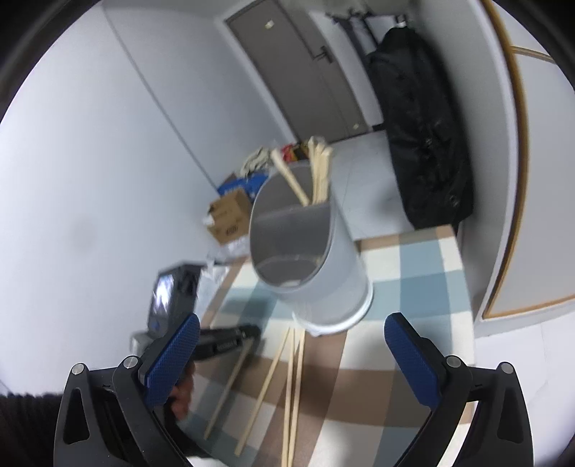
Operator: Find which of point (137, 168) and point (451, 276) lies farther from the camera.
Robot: Point (137, 168), by depth.
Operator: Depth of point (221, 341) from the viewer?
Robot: Its depth is about 21 centimeters.
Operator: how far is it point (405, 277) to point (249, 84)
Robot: It's about 243 centimeters.
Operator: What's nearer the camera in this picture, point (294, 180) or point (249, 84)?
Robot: Point (294, 180) is nearer the lens.
